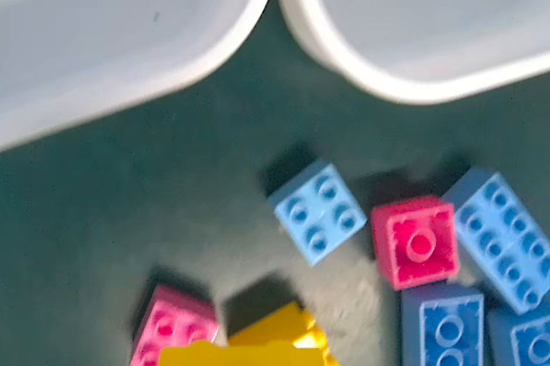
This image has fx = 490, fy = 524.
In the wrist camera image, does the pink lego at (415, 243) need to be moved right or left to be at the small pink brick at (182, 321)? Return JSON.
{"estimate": "left"}

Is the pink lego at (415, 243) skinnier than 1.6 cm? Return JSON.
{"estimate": false}

